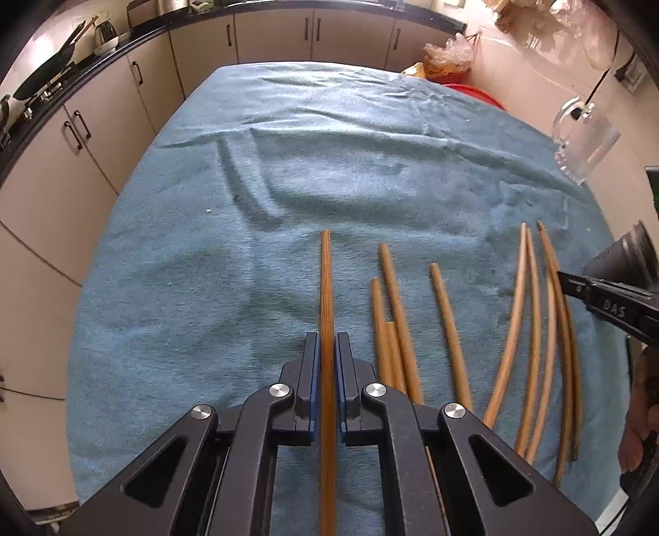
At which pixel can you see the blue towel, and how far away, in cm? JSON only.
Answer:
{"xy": [288, 164], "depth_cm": 17.9}

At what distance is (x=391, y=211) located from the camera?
0.17 m

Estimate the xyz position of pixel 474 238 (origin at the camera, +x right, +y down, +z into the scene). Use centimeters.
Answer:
(11.2, -2.8, 16.8)

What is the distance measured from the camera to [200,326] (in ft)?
0.41

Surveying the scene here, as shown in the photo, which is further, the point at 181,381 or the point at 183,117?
the point at 183,117

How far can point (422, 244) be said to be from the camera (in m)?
0.16

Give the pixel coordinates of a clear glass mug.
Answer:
(584, 139)

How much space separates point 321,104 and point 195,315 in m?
0.23

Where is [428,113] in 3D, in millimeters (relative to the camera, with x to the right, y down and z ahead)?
(123, -196, 245)

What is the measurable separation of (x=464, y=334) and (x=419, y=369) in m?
0.04

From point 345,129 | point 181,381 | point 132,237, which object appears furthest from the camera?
point 345,129

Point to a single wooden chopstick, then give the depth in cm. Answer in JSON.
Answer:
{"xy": [325, 288], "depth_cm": 14.0}

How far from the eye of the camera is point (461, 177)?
197mm

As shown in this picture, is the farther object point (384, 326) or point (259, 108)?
point (259, 108)

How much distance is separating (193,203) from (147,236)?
4.1 centimetres

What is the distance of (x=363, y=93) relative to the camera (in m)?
0.25

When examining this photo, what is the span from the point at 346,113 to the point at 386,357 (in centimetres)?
22.9

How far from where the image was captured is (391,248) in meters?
0.16

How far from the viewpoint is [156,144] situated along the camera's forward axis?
0.18m

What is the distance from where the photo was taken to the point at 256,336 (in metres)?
0.13
